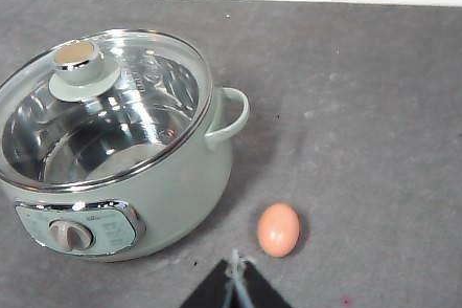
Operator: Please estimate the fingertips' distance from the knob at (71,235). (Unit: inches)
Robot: Approximately 13.0 inches.
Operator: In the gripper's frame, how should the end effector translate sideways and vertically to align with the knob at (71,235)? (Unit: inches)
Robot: You'd move 5.9 inches left and 5.1 inches down.
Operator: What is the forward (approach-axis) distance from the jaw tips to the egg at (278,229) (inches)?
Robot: 11.9 inches forward.
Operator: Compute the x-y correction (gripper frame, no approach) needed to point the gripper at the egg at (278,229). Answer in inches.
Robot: You'd move 1.6 inches right and 5.7 inches down.
